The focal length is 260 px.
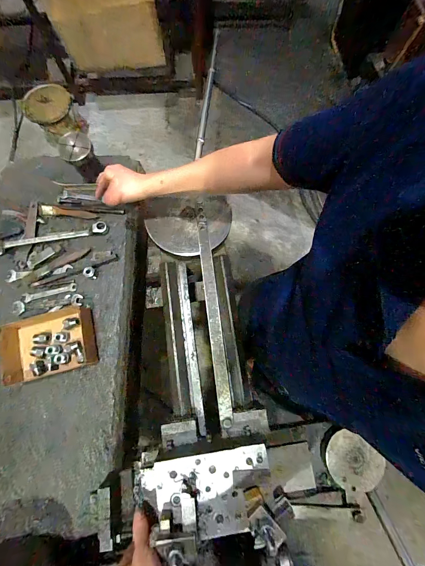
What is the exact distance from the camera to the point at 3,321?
0.55 meters

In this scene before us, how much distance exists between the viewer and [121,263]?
1.967 feet

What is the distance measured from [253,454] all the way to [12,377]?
1.539 feet

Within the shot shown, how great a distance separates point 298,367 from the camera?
1.599 feet

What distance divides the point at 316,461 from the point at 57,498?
476 mm

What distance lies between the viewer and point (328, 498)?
1.499ft

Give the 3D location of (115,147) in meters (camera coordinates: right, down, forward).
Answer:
(-0.615, -0.865, 1.647)

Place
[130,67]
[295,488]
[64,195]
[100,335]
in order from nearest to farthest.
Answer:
1. [295,488]
2. [100,335]
3. [64,195]
4. [130,67]

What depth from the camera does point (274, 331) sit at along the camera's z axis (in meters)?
0.51

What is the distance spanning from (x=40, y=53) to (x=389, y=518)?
223.8cm

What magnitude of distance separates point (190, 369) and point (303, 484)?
10.72 inches

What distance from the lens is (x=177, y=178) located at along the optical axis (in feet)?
1.51

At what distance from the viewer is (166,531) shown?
0.39 m

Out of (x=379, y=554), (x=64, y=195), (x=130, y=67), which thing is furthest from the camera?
(x=130, y=67)

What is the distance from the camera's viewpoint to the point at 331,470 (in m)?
0.46

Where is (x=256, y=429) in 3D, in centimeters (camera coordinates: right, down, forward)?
(7.8, 26.3, 48.7)

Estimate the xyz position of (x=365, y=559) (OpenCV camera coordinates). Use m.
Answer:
(0.363, 0.658, 0.656)

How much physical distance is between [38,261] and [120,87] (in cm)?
154.7

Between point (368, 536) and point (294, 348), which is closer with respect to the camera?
point (294, 348)

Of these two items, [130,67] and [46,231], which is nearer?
[46,231]

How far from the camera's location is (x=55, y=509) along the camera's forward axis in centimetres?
49.0

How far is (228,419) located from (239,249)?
1.08 metres

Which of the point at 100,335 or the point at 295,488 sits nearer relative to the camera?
the point at 295,488
